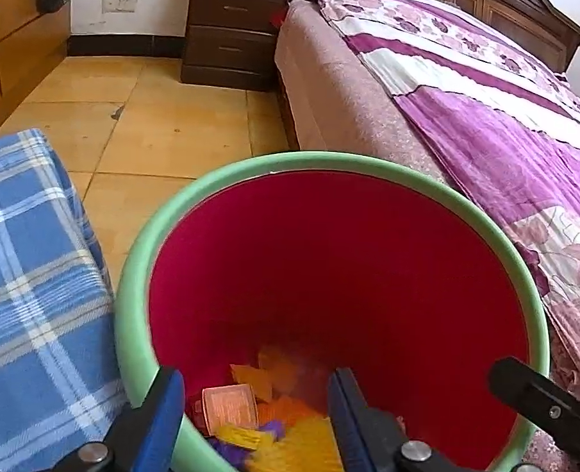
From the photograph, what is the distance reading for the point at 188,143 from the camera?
1.32 m

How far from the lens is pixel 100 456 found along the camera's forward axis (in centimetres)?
6.7

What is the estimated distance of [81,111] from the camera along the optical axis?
1347mm

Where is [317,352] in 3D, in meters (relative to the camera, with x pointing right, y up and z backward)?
(0.030, -0.124, -0.409)

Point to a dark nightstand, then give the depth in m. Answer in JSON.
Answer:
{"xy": [230, 27], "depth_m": 1.506}

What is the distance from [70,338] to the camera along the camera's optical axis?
0.545 ft

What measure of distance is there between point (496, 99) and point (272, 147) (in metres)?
0.79

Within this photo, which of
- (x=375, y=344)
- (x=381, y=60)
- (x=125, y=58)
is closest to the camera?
(x=375, y=344)

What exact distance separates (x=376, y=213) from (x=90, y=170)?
42.66 inches

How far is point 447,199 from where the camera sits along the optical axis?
26.6 cm

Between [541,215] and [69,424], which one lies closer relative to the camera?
[69,424]

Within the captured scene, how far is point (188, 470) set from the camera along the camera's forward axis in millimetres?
121

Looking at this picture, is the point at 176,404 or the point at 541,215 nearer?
the point at 176,404

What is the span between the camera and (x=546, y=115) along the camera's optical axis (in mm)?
1084

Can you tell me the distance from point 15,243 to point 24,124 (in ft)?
4.56

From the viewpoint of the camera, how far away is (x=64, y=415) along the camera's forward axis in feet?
0.45

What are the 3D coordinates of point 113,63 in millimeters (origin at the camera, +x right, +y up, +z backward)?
(-860, 889, -1711)

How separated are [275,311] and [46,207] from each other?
23.1 cm

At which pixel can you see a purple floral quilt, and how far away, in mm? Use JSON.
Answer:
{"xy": [553, 160], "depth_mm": 738}
